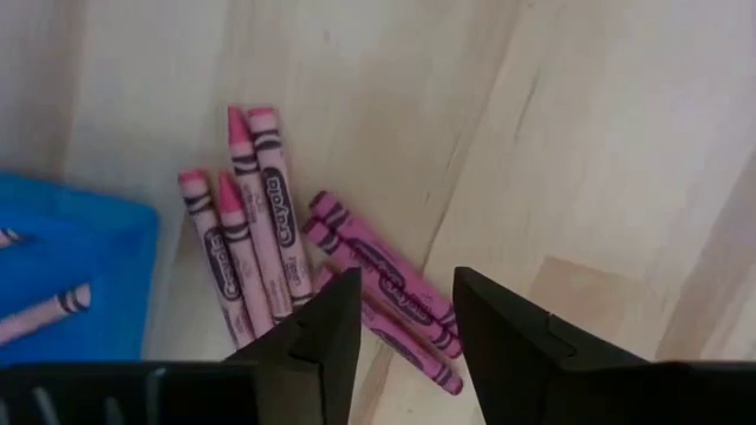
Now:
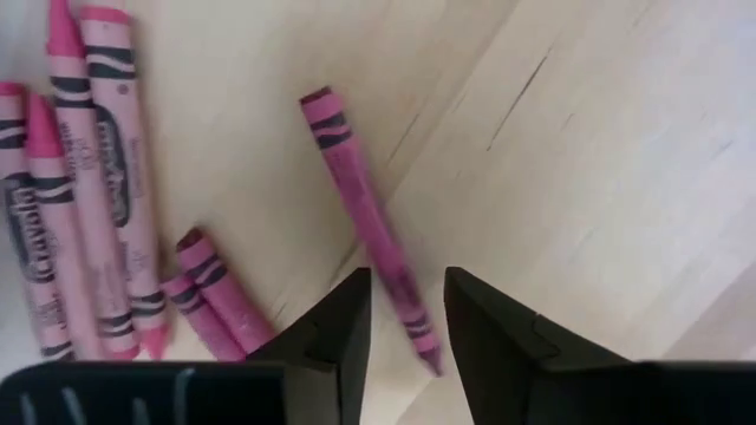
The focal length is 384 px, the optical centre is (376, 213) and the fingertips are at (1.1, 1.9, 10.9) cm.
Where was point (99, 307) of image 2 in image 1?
[275, 309]
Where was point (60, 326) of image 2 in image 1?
[248, 330]
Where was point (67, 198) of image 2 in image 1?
[249, 236]
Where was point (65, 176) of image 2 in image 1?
[246, 221]
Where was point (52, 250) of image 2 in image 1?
[240, 275]
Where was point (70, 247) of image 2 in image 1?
[253, 269]
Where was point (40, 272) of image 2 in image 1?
[231, 293]
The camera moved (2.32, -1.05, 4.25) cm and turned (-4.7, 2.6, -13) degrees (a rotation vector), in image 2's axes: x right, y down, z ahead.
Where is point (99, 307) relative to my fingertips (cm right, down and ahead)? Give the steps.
In image 1: (275, 309)
Lens distortion: small
With the camera's turn undone = (275, 309) rotated by (4.7, -2.6, 13) degrees = (242, 251)
Shift in x = 242 - 99 = 143 px
Pixels from centre = 242 - 376 = -134 px
Depth = (focal length * move right - pixels from centre * move ahead) / shift = (384 * 2.32 - (-134) * 4.25) / 143 = (890.88 - (-569.5)) / 143 = 1460.38 / 143 = 10.2 cm
Right of the camera = (x - centre x) * depth / focal length = (99 - 376) * 10.2 / 384 = -7.4 cm
Down from the camera = (y - centre y) * depth / focal length = (307 - 213) * 10.2 / 384 = 2.5 cm
From the fingertips = (right, down, depth) - fingertips = (-7.4, 2.5, 10.2) - (1.1, 1.9, 10.9) = (-8.5, 0.6, -0.7) cm
Between the fingers? no
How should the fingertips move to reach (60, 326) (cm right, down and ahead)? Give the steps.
In image 1: (248, 330)
Lens distortion: small
With the camera's turn undone = (248, 330) rotated by (4.7, -2.6, 13) degrees = (211, 265)
Shift in x = 211 - 60 = 151 px
Pixels from centre = 211 - 376 = -165 px
Depth = (focal length * move right - pixels from centre * move ahead) / shift = (384 * 2.32 - (-165) * 4.25) / 151 = (890.88 - (-701.25)) / 151 = 1592.13 / 151 = 10.5 cm
Right of the camera = (x - centre x) * depth / focal length = (60 - 376) * 10.5 / 384 = -8.6 cm
Down from the camera = (y - centre y) * depth / focal length = (326 - 213) * 10.5 / 384 = 3.1 cm
From the fingertips = (right, down, depth) - fingertips = (-8.6, 3.1, 10.5) - (1.1, 1.9, 10.9) = (-9.7, 1.2, -0.4) cm
Between the fingers? no
